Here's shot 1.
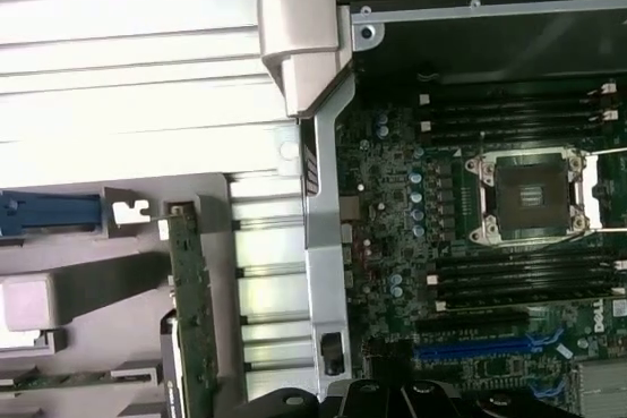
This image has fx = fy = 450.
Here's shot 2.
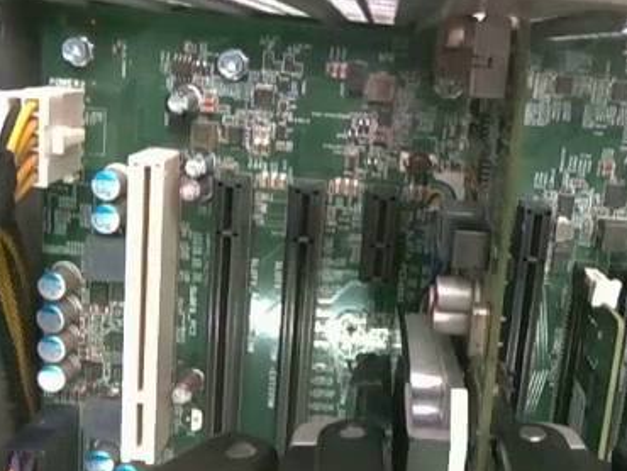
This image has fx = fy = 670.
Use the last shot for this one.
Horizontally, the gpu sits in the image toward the right.
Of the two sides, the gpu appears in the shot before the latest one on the left.
